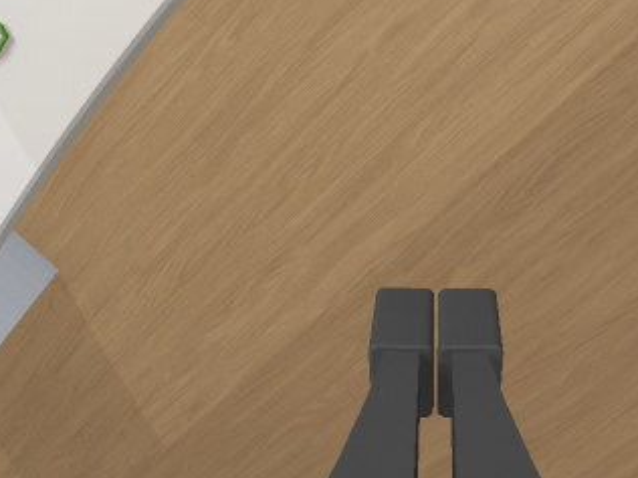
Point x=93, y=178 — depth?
The image puts point x=93, y=178 at a depth of 1144 mm.
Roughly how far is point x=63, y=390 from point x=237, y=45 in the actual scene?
Point x=237, y=45 lies at a distance from point x=63, y=390 of about 782 mm.
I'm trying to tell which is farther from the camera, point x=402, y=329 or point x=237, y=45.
Comparing point x=402, y=329 with point x=237, y=45, the object at greater depth is point x=237, y=45.
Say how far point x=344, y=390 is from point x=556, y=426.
Going straight from point x=344, y=390 to point x=556, y=426 covers 389 mm.
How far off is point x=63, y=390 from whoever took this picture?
Point x=63, y=390 appears at a camera distance of 1379 mm.
